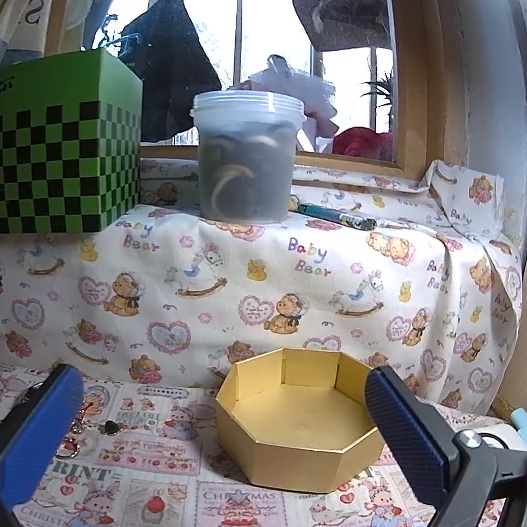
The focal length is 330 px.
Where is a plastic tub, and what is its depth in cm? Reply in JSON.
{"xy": [247, 130], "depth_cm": 23.4}
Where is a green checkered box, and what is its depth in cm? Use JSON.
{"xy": [35, 145], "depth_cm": 19.6}
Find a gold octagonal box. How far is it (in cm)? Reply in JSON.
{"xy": [295, 425], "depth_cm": 23.0}
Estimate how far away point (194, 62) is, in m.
0.537
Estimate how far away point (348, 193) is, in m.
0.344
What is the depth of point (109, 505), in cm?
15.5
